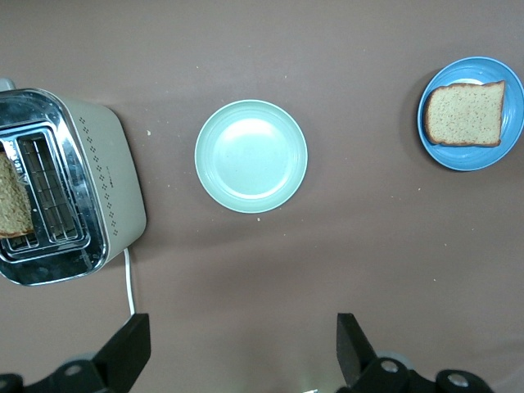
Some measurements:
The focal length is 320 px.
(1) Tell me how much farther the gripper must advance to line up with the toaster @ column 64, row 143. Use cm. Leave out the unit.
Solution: 23.7
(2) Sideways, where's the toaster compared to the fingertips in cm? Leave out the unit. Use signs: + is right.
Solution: -23.9
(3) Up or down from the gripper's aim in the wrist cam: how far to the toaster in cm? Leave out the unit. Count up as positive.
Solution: 11.2
